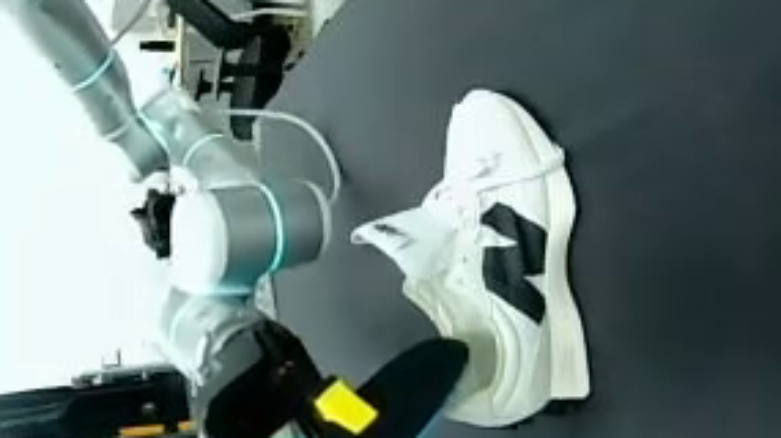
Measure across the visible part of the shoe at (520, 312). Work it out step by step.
Physical size ≈ 22.0 cm
Endpoints: (444, 168), (566, 398)
Size in the image = √((566 − 444)² + (398 − 168)²) = 260 px
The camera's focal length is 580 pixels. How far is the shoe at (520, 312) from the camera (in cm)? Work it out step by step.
Depth = focal length × physical size / size in the image = 580 × 22.0 / 260 = 49.1 cm
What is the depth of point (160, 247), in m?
2.887
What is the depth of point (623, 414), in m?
0.434
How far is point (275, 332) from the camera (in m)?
0.463
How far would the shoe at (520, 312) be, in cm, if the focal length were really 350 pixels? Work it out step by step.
Depth = focal length × physical size / size in the image = 350 × 22.0 / 260 = 29.6 cm
